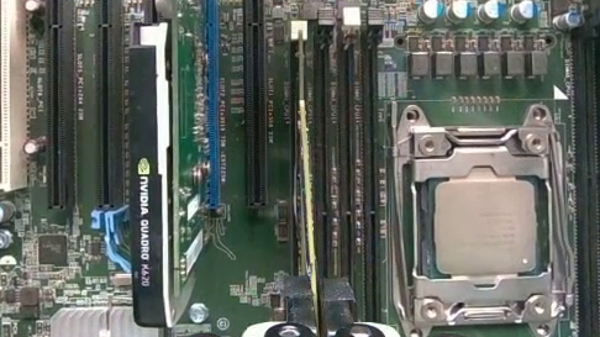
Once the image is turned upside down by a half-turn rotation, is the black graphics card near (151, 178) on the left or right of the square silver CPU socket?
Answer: right
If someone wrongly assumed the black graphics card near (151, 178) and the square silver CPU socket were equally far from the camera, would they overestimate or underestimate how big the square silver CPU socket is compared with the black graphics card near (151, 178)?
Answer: underestimate
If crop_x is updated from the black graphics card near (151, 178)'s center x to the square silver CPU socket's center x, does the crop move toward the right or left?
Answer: right
